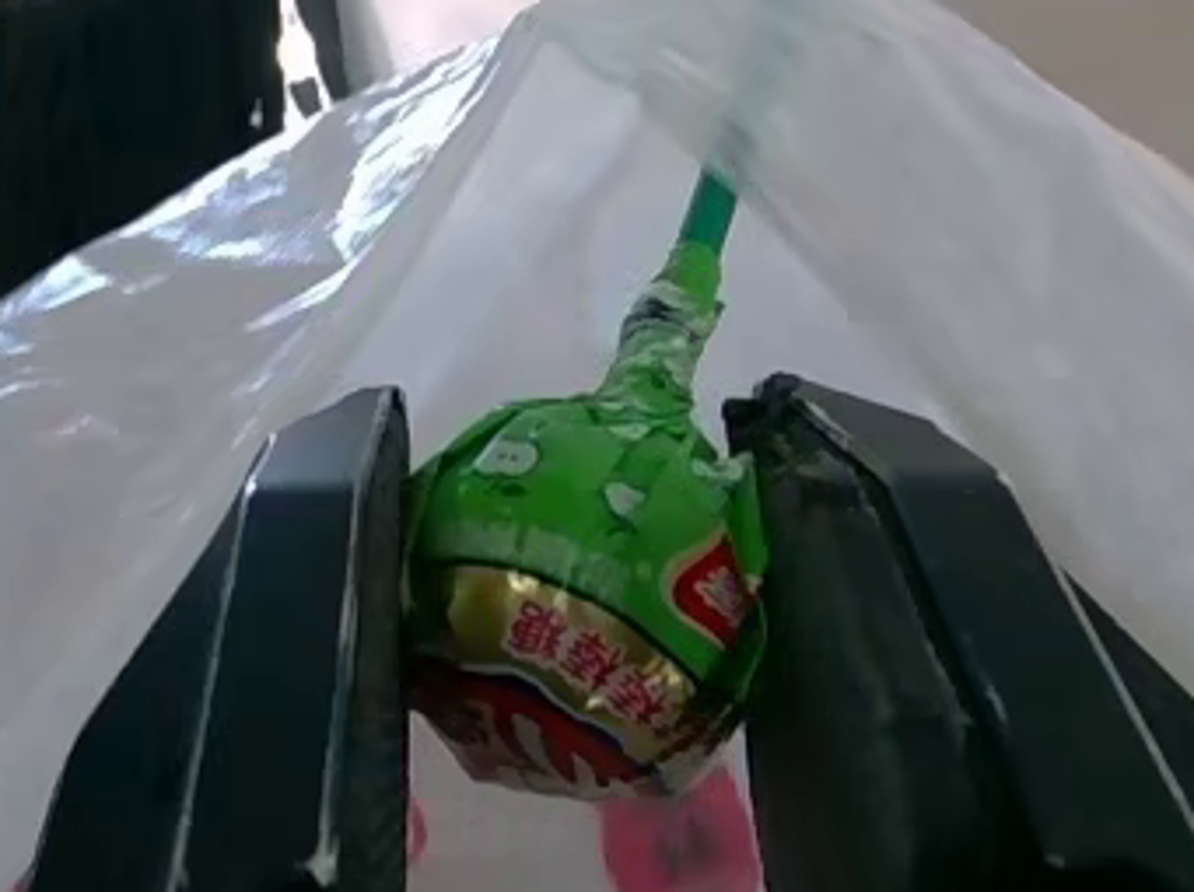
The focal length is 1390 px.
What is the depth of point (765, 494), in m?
0.087
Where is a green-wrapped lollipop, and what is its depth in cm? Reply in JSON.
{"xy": [586, 603], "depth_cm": 7.9}
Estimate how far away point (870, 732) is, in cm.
6.5
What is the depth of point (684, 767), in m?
0.083
